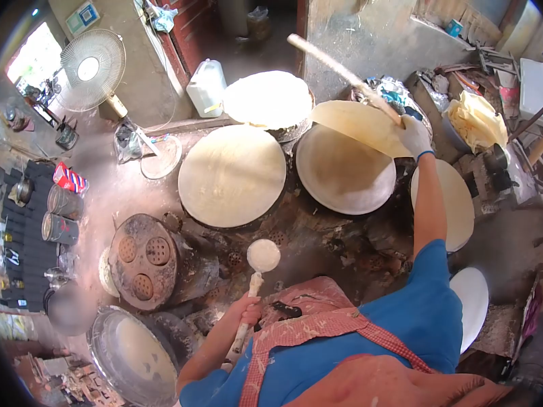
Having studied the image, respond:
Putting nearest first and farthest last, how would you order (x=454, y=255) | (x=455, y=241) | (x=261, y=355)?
(x=261, y=355)
(x=455, y=241)
(x=454, y=255)

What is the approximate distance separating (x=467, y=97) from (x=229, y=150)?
51.67 inches

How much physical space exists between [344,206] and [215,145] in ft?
1.661

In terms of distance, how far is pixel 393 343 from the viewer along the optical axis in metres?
0.190

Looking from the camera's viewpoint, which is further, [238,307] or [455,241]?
[455,241]

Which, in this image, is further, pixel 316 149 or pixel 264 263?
pixel 316 149

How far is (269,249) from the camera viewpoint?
0.597 meters

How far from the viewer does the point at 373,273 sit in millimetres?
1231

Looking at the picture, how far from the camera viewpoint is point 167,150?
167.4cm

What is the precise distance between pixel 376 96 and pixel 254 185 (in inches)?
17.81

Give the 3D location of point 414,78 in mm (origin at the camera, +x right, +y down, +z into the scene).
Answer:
(1093, -992, 1121)

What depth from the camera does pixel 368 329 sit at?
244 millimetres

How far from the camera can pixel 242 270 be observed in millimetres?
1376

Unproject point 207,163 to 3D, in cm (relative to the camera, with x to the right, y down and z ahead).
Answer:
(-23.2, -14.3, 72.2)

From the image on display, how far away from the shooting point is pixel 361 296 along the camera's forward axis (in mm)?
1268

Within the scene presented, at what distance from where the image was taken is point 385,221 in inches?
34.13

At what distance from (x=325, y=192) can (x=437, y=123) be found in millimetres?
1137

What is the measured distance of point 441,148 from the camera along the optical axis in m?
1.033

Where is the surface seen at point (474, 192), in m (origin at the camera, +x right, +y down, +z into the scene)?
(1.169, -0.068, 0.773)

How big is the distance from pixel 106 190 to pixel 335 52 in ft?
8.043

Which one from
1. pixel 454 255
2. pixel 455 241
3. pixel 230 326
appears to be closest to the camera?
pixel 230 326

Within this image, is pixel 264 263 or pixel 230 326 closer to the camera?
pixel 230 326

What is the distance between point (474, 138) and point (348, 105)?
0.909m
